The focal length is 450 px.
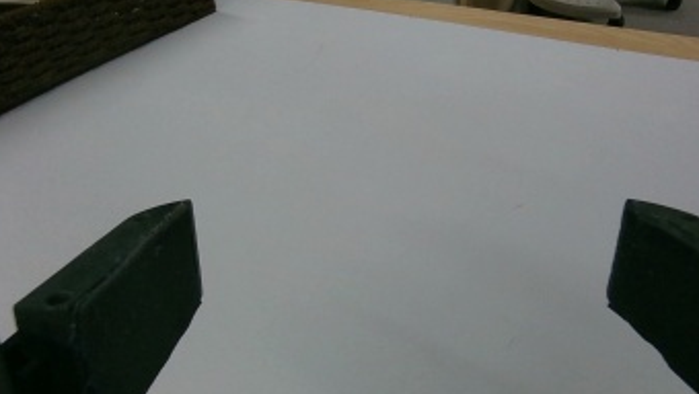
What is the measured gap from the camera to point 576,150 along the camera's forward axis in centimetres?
27.9

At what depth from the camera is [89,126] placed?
1.209ft

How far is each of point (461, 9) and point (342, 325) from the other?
0.43 m

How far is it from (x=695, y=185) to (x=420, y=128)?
0.17 meters

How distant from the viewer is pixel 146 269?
0.242 feet

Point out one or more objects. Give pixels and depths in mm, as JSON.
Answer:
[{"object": "basket wall", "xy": [42, 56], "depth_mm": 399}]

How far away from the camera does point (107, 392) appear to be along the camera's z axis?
6.5cm

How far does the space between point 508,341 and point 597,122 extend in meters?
0.18

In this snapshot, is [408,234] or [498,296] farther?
[408,234]

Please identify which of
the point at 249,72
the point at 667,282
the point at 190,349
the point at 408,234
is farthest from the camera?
the point at 249,72

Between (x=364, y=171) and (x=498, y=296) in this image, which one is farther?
(x=364, y=171)

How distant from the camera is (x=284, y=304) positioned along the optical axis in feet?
0.72

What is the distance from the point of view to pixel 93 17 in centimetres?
42.5

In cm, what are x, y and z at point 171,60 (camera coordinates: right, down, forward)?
(-17.7, -13.6, 44.7)

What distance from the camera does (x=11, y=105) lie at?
395 mm

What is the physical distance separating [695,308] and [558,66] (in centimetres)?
33.2

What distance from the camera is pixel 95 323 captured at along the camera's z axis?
0.06 metres

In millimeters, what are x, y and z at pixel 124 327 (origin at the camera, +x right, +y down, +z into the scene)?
(-34, 20, 68)
